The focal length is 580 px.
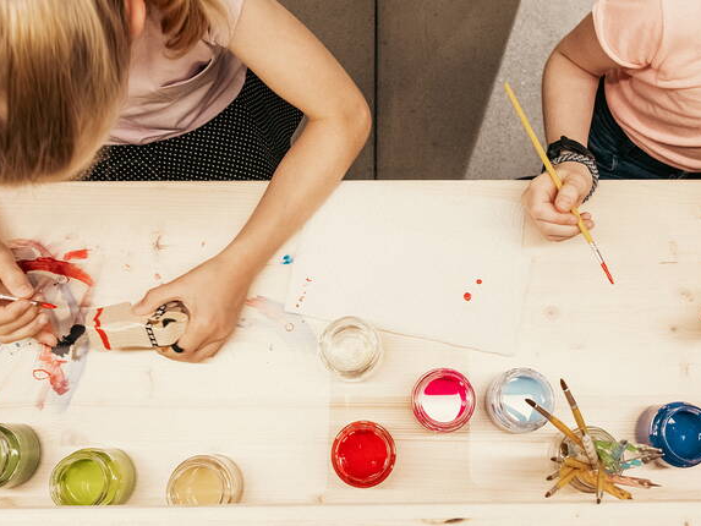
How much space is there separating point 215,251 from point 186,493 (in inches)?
10.7

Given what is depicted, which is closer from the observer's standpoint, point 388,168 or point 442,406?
point 442,406

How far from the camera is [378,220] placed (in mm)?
708

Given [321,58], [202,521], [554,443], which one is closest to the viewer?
[202,521]

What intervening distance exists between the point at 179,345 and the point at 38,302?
174 mm

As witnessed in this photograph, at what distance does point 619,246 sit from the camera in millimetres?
660

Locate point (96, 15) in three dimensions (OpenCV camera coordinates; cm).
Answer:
(-21, -20, 50)

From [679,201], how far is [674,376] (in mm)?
210

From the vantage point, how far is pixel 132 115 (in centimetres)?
84

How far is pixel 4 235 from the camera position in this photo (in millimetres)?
742

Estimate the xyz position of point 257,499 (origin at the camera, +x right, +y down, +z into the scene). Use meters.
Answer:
(-0.10, 0.25, 0.62)

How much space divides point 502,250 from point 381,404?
9.1 inches

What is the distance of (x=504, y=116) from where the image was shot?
1.41 meters

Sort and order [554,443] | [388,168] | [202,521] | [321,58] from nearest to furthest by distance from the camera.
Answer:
[202,521] < [554,443] < [321,58] < [388,168]

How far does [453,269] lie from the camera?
2.23 ft

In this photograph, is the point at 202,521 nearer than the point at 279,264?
Yes

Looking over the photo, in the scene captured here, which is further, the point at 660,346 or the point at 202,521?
the point at 660,346

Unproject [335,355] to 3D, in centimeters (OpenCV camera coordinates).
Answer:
(-2, 10, 64)

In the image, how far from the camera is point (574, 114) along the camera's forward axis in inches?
31.9

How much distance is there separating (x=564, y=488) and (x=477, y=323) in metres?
0.20

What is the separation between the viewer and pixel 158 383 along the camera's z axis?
2.18 ft

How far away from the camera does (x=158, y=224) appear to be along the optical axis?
0.73 meters

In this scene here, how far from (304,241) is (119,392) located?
265 mm
